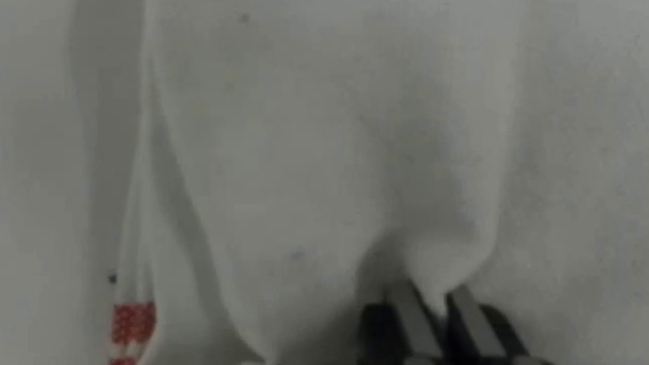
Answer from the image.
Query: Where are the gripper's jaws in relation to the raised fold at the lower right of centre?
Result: Directly below the raised fold
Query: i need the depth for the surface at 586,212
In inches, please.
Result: 6.3 in
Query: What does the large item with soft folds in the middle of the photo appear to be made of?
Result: It appears to be made of fabric.
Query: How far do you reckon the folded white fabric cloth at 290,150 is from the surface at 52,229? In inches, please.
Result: 2.3 in
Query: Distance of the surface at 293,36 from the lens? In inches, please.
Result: 6.0 in
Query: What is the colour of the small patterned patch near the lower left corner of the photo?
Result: The small patterned patch is red.
